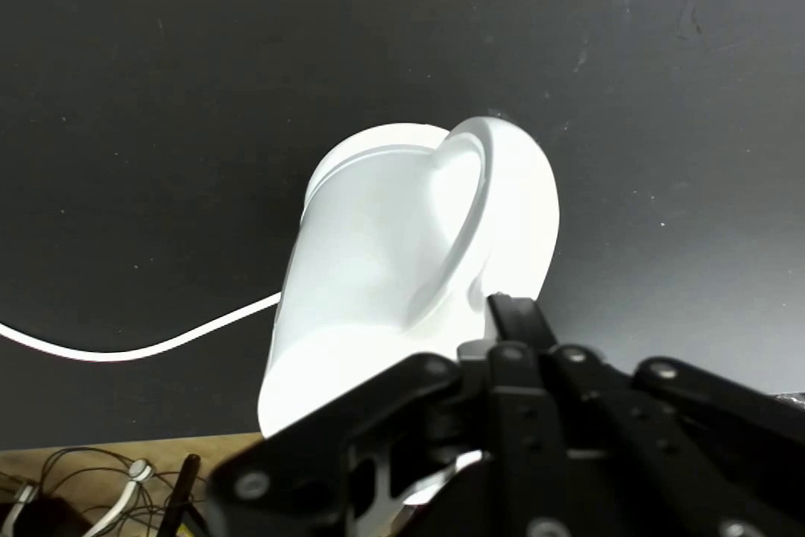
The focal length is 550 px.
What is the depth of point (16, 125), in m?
0.34
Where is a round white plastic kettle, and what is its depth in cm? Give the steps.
Pixel: (429, 230)
Opposite edges: (282, 297), (554, 183)
Size in pixels = √((554 − 282)² + (297 − 183)²) = 295 px
Real size ≈ 13.1 cm
Distance = focal length × real size ÷ size in pixels = 550 × 13.1 ÷ 295 = 24.4 cm
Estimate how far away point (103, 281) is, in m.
0.42
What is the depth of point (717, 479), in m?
0.08
